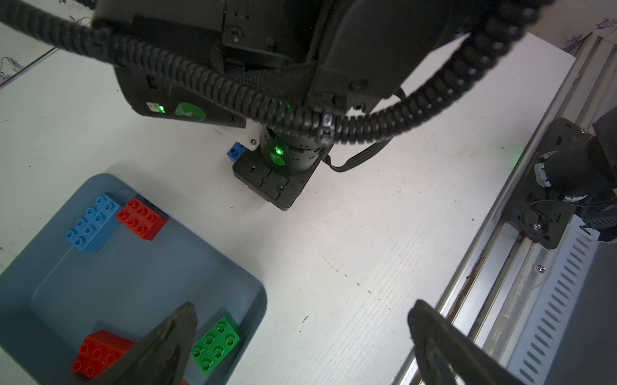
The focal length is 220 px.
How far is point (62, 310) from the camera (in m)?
0.265
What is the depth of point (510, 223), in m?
0.301
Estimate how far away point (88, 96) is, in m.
0.354
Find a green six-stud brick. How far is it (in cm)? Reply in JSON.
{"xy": [217, 346], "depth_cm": 23.7}
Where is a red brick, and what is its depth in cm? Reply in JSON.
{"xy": [141, 218], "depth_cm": 27.8}
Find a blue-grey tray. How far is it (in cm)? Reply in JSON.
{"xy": [133, 283], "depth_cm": 27.4}
